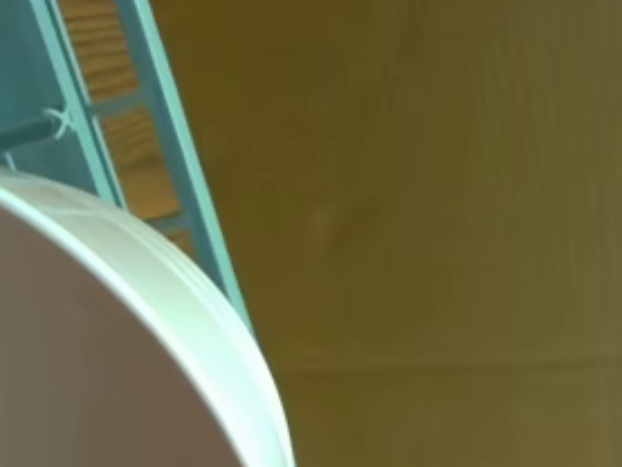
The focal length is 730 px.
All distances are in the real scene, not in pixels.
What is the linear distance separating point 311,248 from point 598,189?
6.97 inches

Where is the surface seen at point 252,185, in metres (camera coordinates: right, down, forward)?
(-0.038, -0.031, 0.480)

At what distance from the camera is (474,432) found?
48.2 cm

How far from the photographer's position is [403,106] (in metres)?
0.434

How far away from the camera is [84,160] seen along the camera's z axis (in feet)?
1.001

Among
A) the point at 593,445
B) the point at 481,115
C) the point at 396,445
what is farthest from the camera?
the point at 396,445

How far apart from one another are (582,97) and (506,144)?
0.152ft

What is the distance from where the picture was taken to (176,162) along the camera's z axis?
0.975ft

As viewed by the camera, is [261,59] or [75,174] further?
[261,59]

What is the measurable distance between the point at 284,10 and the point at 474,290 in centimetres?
20.4

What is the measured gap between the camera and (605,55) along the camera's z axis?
393 millimetres

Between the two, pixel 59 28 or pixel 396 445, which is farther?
pixel 396 445

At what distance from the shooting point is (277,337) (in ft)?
1.675

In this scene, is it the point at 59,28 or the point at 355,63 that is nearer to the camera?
the point at 59,28

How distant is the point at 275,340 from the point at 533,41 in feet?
0.833

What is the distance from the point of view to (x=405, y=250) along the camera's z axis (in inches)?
18.10

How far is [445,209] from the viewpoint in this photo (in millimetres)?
444

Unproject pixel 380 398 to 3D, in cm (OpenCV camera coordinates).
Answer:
(4.8, 11.5, 49.9)

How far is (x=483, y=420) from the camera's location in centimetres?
47.8

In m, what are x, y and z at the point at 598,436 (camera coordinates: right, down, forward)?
(0.182, 0.129, 0.455)

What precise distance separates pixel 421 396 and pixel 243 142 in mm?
205

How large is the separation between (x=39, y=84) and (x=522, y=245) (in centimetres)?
28.1

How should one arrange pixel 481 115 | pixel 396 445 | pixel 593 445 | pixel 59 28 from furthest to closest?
pixel 396 445, pixel 593 445, pixel 481 115, pixel 59 28
